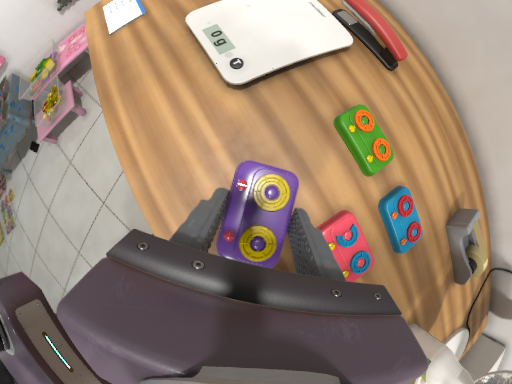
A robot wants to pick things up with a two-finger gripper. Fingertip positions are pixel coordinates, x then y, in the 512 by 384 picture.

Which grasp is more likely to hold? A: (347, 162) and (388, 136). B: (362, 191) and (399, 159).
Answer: A

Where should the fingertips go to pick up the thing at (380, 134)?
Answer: [[341, 154], [382, 126]]

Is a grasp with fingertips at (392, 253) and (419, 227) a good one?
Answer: Yes

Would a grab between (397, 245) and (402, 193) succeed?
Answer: No

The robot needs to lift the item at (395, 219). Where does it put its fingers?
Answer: [[378, 228], [420, 214]]

